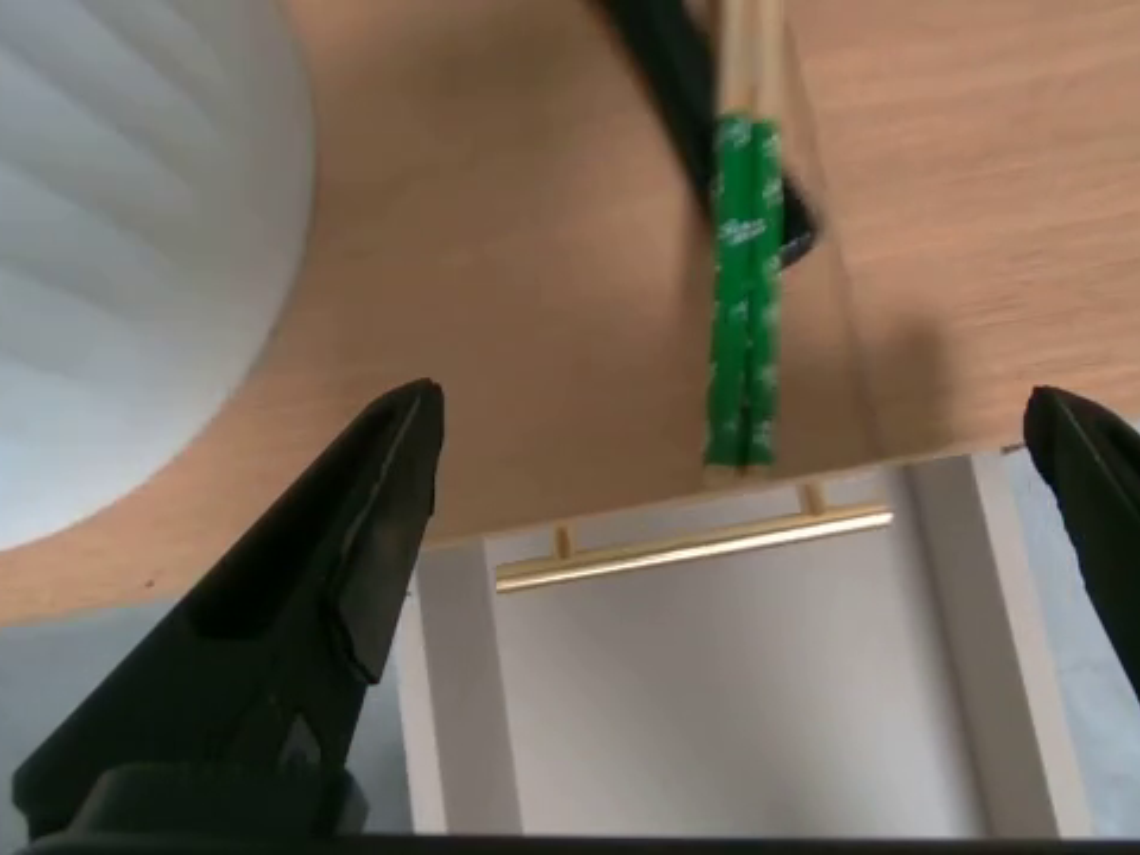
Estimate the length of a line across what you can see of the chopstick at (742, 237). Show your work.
Actual size ≈ 1.1 cm
Opposite edges: (715, 237), (779, 239)
Apparent size = sqrt((779 - 715)^2 + (239 - 237)^2) = 64 px
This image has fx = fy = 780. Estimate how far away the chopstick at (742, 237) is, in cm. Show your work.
Depth = focal length * actual size / apparent size = 780 * 1.1 / 64 = 13.4 cm
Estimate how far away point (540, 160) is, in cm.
16.7
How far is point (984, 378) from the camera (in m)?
0.147
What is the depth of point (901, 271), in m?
0.152
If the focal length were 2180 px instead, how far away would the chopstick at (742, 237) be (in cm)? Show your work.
Depth = focal length * actual size / apparent size = 2180 * 1.1 / 64 = 37.5 cm
